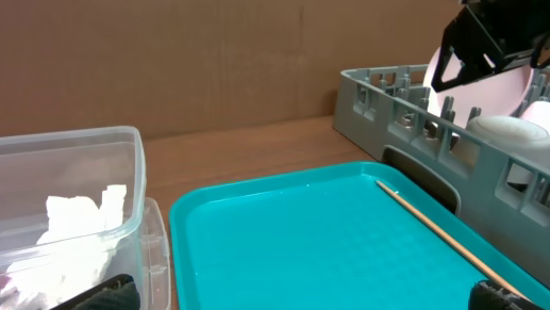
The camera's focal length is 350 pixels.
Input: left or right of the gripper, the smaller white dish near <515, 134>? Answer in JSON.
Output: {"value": "right"}
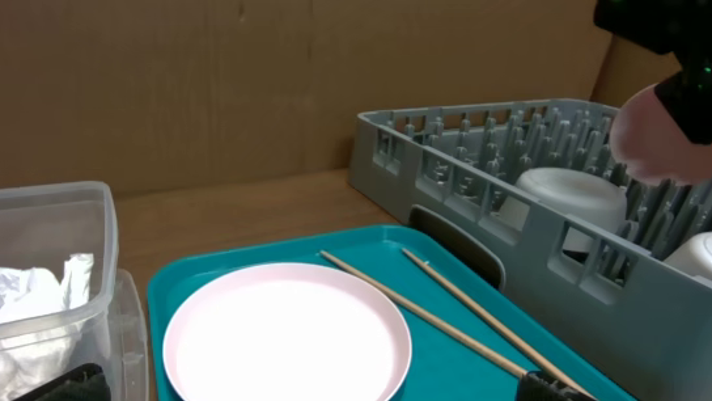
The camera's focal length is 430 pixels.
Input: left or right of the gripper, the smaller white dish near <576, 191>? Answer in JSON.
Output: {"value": "right"}
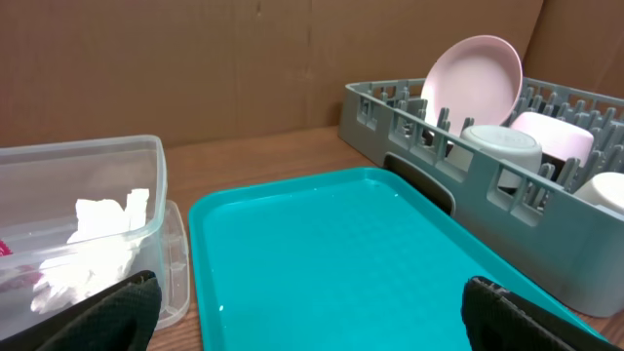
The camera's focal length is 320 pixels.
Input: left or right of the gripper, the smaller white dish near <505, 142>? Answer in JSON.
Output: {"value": "right"}
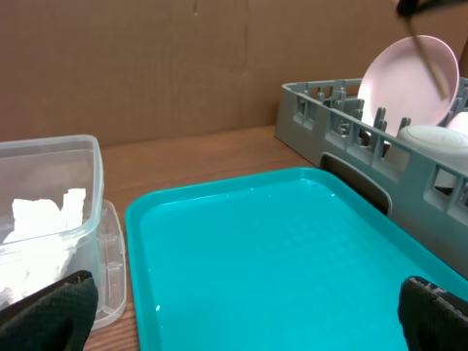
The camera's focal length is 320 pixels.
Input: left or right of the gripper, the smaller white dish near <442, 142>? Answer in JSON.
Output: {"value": "right"}
